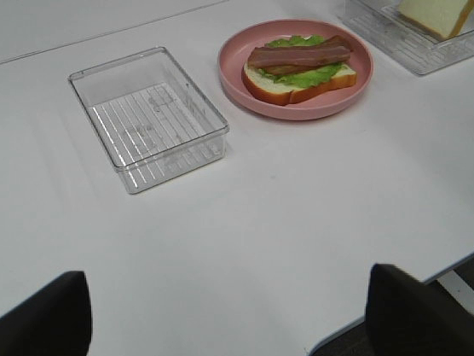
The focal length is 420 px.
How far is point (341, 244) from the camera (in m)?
0.416
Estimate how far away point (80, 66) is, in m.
0.630
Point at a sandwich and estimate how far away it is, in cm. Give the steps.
Pixel: (292, 70)
Edges: (243, 80), (350, 57)
Apparent span = √((350 − 243)² + (80 − 57)²) = 109 px
Actual span ≈ 14.6 cm
Depth = focal length × actual span ÷ apparent span = 420 × 14.6 ÷ 109 = 56.3 cm
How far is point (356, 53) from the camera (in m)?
0.590
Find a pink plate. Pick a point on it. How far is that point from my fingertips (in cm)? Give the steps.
Where the fingertips would meet: at (225, 296), depth ≈ 12.1 cm
Pink plate: at (236, 50), depth ≈ 62.0 cm
Forward = object depth − fingertip depth = 62.0 − 12.1 = 49.9 cm
Right of the fingertips ≈ 1.6 cm
Down from the fingertips ≈ -23.1 cm
Straight-line distance = √(forward² + right² + down²) = √(49.9² + 1.6² + (-23.1)²) = 55.0 cm
